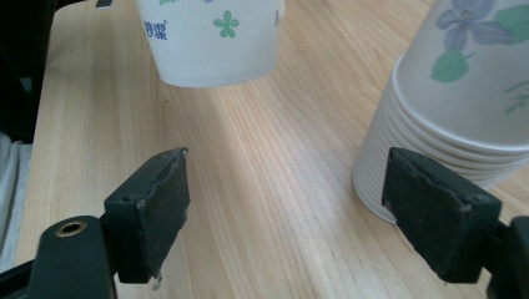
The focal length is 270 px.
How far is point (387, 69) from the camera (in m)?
0.272
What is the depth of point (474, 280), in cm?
6.9
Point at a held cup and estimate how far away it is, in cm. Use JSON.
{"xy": [212, 37], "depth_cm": 9.6}
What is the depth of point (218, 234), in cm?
19.0
